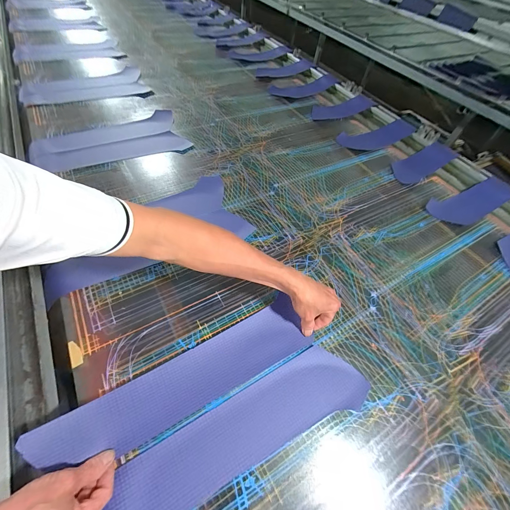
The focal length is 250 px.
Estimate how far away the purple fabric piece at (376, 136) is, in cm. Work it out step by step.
Opposite edges: (341, 146), (415, 127)
True size: about 28.3 cm
Size in the image = sqrt((415 - 341)^2 + (146 - 127)^2) = 76 px
Distance from the camera = focal length * true size / size in the image = 250 * 28.3 / 76 = 93.1 cm
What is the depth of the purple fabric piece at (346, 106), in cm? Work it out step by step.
Opposite edges: (310, 116), (373, 101)
True size: about 26.2 cm
Size in the image = sqrt((373 - 310)^2 + (116 - 101)^2) = 65 px
Distance from the camera = focal length * true size / size in the image = 250 * 26.2 / 65 = 100.8 cm
